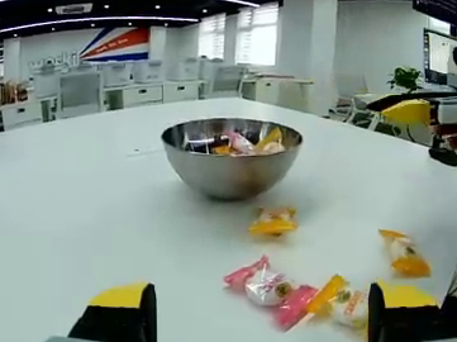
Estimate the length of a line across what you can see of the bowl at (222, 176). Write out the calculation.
True span ~ 15.6 cm
Opposite edges: (169, 158), (294, 158)
Span in the image = 294 - 169 = 125 px
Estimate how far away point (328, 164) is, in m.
0.542
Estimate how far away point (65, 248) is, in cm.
23.1
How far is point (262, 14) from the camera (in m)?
5.371
